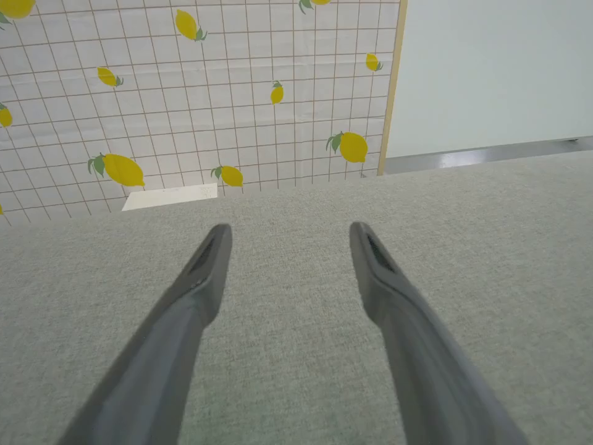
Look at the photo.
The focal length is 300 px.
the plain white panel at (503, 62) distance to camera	103.1 centimetres
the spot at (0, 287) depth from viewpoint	18.8 centimetres
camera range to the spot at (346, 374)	13.7 centimetres
